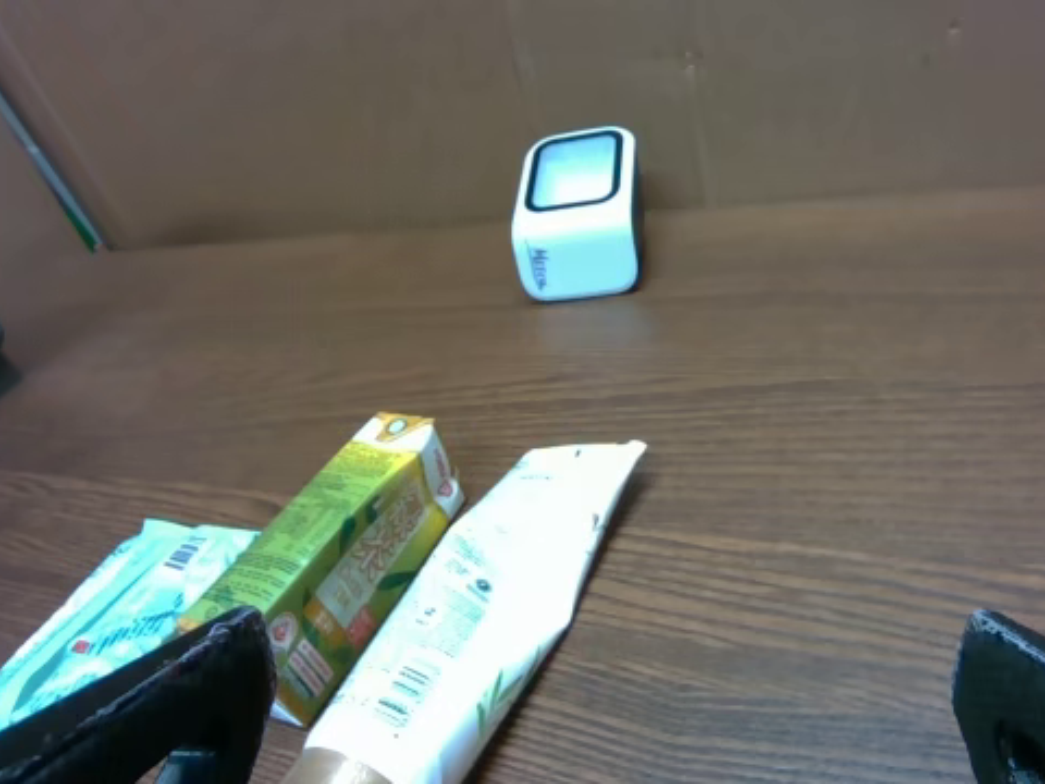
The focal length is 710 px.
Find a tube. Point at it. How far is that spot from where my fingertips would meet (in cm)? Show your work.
Where the fingertips would meet: pixel (608, 648), depth ≈ 9.5 cm
Tube: pixel (477, 621), depth ≈ 27.2 cm
Forward = object depth - fingertip depth = 27.2 - 9.5 = 17.7 cm
Right of the fingertips ≈ -5.1 cm
Down from the fingertips ≈ 5.5 cm
Total distance = √(forward² + right² + down²) = √(17.7² + (-5.1)² + 5.5²) = 19.2 cm
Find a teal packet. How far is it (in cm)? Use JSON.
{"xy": [109, 623], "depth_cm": 31.8}
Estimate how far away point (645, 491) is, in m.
0.355
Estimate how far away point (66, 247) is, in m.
0.967
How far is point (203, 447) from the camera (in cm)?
47.2
